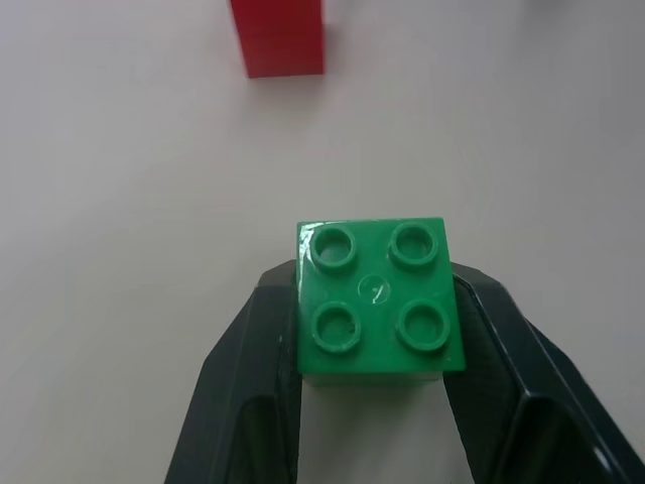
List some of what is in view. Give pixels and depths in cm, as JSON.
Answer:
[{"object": "green cube", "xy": [378, 299], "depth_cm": 7.8}]

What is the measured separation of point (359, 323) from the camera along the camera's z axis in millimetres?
75

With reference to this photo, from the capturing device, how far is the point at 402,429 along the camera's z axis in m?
0.09

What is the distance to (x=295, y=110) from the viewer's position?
150mm

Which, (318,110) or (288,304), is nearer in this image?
(288,304)

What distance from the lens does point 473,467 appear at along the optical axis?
0.240ft

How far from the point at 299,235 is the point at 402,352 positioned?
32 mm

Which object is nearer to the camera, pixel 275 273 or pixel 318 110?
pixel 275 273

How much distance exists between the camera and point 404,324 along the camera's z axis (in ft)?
0.24

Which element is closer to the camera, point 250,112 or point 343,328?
point 343,328

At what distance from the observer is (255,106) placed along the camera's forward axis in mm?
153

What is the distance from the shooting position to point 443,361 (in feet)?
0.24

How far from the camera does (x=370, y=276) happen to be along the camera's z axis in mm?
80

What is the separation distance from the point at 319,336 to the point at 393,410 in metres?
0.03

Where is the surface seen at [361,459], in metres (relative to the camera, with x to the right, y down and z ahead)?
(0.009, 0.048, 0.088)

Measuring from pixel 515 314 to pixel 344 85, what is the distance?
0.11 metres

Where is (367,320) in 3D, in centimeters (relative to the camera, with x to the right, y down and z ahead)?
(0.9, 1.5, 7.7)

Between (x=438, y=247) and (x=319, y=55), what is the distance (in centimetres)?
10.4
